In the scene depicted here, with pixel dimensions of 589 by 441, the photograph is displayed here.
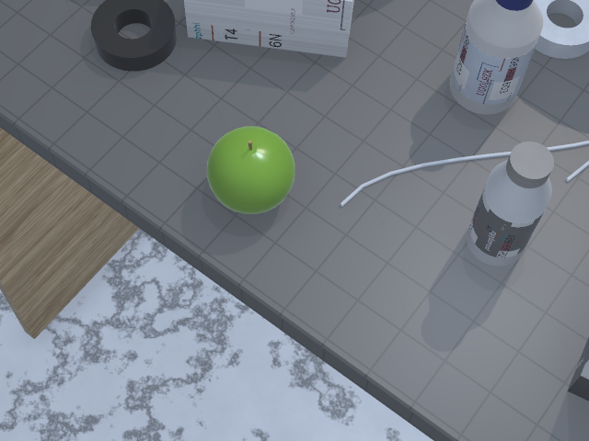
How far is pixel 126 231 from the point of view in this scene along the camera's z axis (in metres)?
1.622

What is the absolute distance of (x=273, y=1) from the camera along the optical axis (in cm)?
81.6

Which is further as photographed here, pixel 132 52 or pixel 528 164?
pixel 132 52

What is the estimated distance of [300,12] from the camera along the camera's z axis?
82.4 centimetres

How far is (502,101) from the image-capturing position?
2.731 feet

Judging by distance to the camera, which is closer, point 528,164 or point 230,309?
point 528,164

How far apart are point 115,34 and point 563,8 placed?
0.395 meters

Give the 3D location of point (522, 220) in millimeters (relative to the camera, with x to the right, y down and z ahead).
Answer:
(162, 0, 712)

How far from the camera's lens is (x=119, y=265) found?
1628 mm

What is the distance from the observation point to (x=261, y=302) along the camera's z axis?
0.763m

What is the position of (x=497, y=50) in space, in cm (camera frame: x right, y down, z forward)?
(15.6, -13.1, 76.9)

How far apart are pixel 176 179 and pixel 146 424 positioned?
0.786 metres

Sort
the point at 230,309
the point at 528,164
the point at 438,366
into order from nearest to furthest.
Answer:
1. the point at 528,164
2. the point at 438,366
3. the point at 230,309

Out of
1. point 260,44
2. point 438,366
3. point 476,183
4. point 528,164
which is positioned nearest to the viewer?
point 528,164

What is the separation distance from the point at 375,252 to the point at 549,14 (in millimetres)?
290

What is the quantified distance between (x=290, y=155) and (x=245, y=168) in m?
0.042

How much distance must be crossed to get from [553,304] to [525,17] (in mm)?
219

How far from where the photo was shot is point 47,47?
86.7cm

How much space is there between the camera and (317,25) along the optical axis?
835 millimetres

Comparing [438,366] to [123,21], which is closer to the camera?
[438,366]

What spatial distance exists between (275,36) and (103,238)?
784 mm

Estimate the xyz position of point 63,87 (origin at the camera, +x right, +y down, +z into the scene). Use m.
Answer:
(-0.195, -0.112, 0.848)

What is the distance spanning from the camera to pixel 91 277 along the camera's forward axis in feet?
5.291
